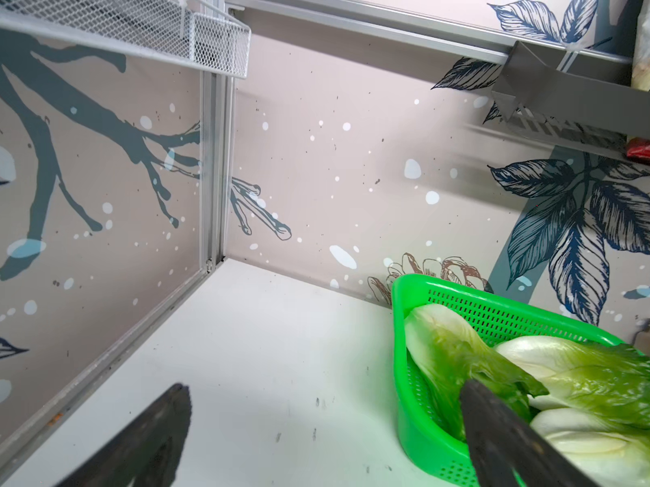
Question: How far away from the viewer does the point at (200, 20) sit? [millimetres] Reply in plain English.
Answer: The camera is separated from the point at (200, 20) by 315 millimetres.

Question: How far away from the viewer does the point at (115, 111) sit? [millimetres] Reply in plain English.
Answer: The camera is separated from the point at (115, 111) by 307 millimetres.

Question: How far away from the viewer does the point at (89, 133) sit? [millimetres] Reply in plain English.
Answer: The camera is separated from the point at (89, 133) by 285 millimetres.

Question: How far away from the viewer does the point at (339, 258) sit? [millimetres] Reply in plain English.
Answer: The camera is separated from the point at (339, 258) by 563 millimetres.

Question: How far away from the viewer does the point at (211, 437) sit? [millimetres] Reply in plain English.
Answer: The camera is separated from the point at (211, 437) by 284 millimetres.

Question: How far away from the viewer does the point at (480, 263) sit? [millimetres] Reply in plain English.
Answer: The camera is separated from the point at (480, 263) by 525 millimetres.

